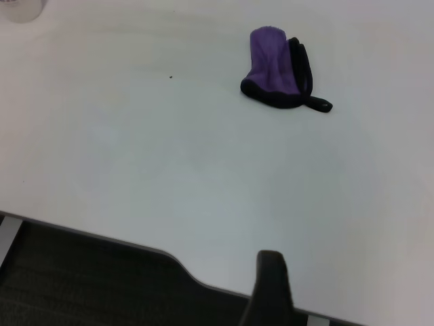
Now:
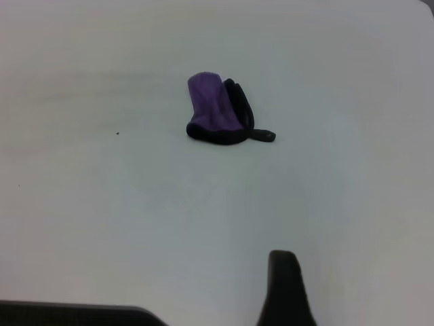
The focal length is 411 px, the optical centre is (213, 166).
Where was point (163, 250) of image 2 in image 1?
[198, 203]
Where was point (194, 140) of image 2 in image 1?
[247, 97]
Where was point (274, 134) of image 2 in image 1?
[331, 105]
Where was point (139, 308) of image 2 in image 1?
[167, 253]
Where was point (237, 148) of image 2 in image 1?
[290, 113]
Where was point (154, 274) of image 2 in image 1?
[186, 224]
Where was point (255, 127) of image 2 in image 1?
[313, 94]
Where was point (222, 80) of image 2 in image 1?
[287, 38]
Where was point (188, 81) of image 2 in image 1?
[251, 33]
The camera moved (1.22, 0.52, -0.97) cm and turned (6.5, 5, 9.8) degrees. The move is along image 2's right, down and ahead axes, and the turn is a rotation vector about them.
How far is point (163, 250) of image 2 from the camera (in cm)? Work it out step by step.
Same point in image 1: (198, 203)
Lens distortion: small
Corrected for the turn = (198, 203) rotated by (-6.5, -5, -9.8) degrees = (172, 256)
Disparity in x = 172 − 163 = 9 px, too small to triangulate
Depth ≈ 50.2 cm
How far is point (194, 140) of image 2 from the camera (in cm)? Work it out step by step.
Same point in image 1: (247, 97)
Lens distortion: small
Corrected for the turn = (247, 97) rotated by (-6.5, -5, -9.8) degrees = (203, 143)
Disparity in x = 203 − 194 = 9 px, too small to triangulate
Depth ≈ 59.0 cm
